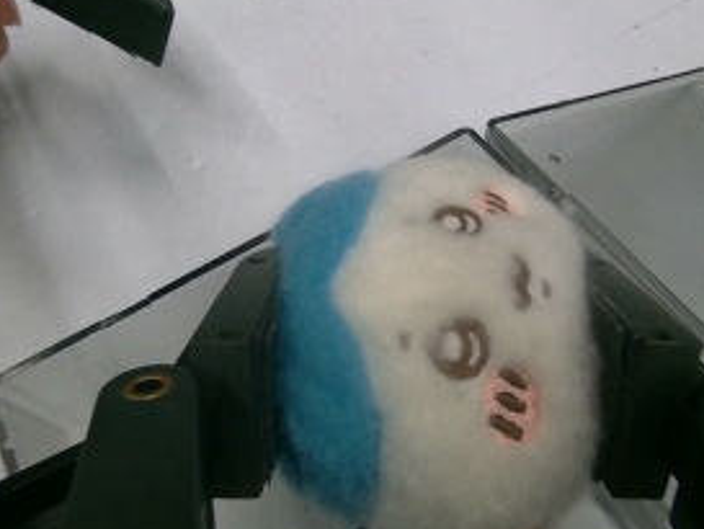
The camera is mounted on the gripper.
| depth order the spot at (241, 427) vs the spot at (491, 1) - farther | the spot at (491, 1) |
| the spot at (406, 274) z-depth | 3.2 inches |
| the spot at (491, 1) / the spot at (406, 274) distance | 7.7 inches |
| camera depth of the spot at (210, 161) | 7.6 inches |
